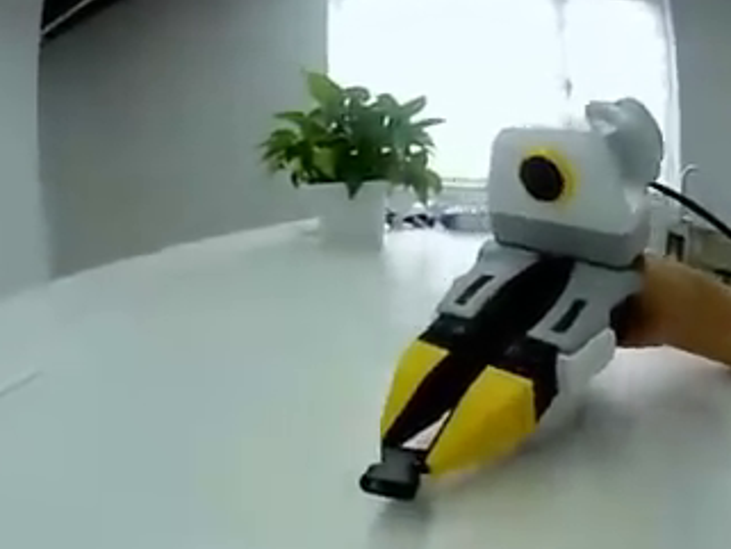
Distance, the spot at x=552, y=488 to the spot at x=48, y=85 in meters?
4.01 m.
In this picture, how far from the camera is the spot at x=224, y=297 in meters?
0.52 m.
How far into the scene is the spot at x=552, y=488, counting from the camera in meters?
0.17 m.
Say the depth of the spot at x=48, y=85. I need it in meters.
2.90 m.
depth from camera for the spot at x=340, y=33
I need it in meters.
2.42 m.
Between the spot at x=85, y=235 and the spot at x=263, y=310, what's closest to the camera?
The spot at x=263, y=310.
Estimate the distance from the camera to the spot at x=85, y=19. I need it in meters.
2.75 m.
